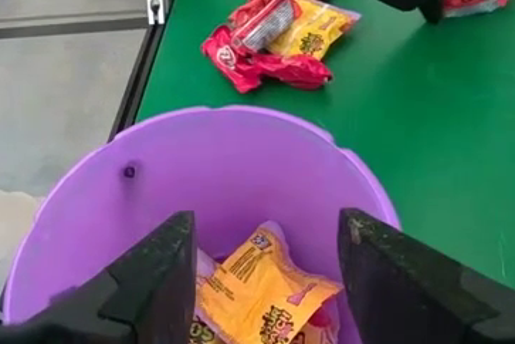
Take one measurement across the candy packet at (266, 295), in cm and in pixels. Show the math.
Real size ≈ 5.9 cm
Edge pixels: (224, 340), (294, 266)
Size in pixels = √((294 - 224)² + (340 - 266)²) = 102 px
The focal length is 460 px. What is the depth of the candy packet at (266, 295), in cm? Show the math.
Depth = focal length · real size / size in pixels = 460 · 5.9 / 102 = 26.6 cm
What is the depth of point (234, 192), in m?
0.285
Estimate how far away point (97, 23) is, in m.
1.824
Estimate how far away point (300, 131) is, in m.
0.231
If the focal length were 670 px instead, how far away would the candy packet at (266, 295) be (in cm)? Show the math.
Depth = focal length · real size / size in pixels = 670 · 5.9 / 102 = 38.8 cm
